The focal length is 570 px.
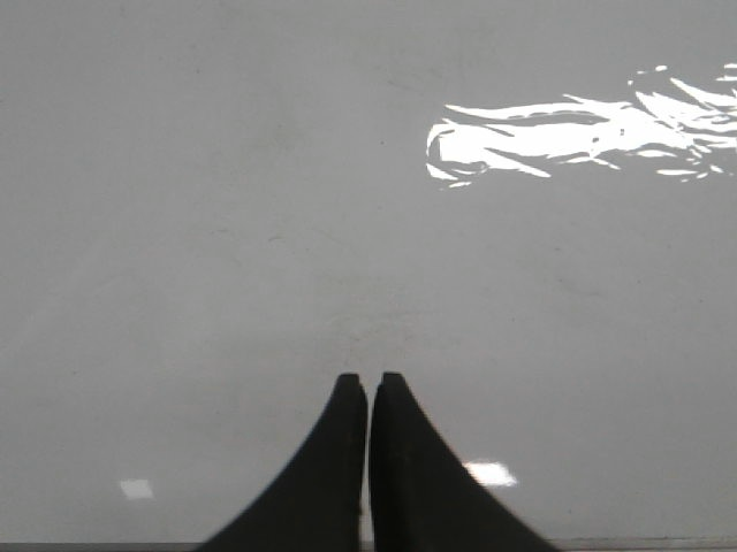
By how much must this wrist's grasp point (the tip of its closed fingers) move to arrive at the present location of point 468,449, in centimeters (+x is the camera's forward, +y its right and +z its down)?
(8.3, 3.5, 3.6)

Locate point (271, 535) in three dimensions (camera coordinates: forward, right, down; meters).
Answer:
(0.063, -0.011, 0.031)

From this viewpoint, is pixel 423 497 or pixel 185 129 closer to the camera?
pixel 423 497

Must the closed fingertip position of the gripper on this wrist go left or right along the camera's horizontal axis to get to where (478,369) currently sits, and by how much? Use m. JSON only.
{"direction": "right", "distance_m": 0.040}

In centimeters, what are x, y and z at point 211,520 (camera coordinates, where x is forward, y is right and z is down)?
(19.9, -5.5, 9.3)

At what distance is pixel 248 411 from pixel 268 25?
0.547ft

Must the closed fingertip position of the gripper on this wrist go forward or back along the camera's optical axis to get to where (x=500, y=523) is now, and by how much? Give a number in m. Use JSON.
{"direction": "back", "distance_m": 0.049}

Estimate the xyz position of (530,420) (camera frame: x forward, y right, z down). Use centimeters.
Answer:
(20.0, 5.6, 5.9)

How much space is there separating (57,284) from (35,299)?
0.034 ft

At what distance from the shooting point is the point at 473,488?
0.248ft

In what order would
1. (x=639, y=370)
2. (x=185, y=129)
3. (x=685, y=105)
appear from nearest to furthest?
(x=639, y=370)
(x=685, y=105)
(x=185, y=129)

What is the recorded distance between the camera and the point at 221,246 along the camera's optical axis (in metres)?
0.233

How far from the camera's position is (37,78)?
0.857 ft

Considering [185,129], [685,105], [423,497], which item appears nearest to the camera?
[423,497]

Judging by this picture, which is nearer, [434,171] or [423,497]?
[423,497]

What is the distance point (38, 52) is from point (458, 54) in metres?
0.193

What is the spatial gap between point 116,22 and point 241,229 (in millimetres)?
120

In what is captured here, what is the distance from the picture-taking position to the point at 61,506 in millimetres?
206

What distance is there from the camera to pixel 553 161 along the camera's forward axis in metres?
0.226

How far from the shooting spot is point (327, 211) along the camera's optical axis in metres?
0.232

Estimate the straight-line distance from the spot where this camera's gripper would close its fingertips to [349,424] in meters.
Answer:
0.026

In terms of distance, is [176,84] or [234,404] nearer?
[234,404]

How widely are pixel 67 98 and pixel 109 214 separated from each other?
0.062m

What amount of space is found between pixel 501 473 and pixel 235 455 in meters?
0.094

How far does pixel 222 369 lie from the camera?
218 mm

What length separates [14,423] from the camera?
0.714ft

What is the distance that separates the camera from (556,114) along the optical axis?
23.1cm
